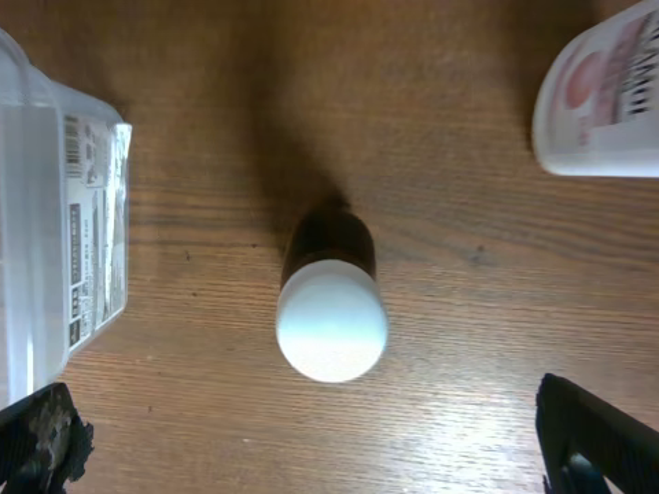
- distance from camera to the point at 547,430 (cm): 8.9
- the point at 534,216 camera depth (cm): 22.5
- estimated 3D distance, the point at 109,356 to the point at 457,358 (cm): 18.6
- the point at 43,271 distance from the point at 560,290 (cm): 22.8
- direct distance the point at 547,430–the point at 343,364 (cm): 4.7
- depth of the point at 109,356 (cm): 23.2
